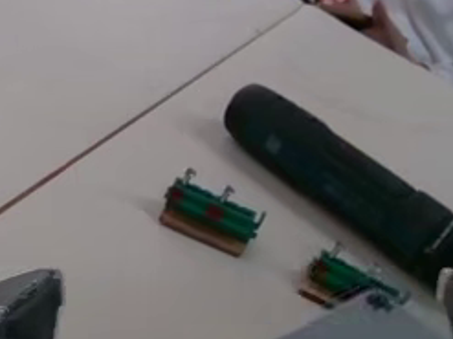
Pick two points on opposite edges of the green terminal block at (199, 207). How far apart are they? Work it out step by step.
Actual size ≈ 4.6 cm
Opposite edges: (167, 192), (255, 233)
Apparent size = √((255 - 167)² + (233 - 192)²) = 97 px
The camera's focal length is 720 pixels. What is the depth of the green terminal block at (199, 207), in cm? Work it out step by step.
Distance = focal length · actual size / apparent size = 720 · 4.6 / 97 = 34.1 cm
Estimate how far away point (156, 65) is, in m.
0.463
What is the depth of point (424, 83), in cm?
62.1
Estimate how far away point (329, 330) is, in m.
0.185
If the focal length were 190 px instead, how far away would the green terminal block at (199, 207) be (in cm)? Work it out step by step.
Distance = focal length · actual size / apparent size = 190 · 4.6 / 97 = 9.0 cm
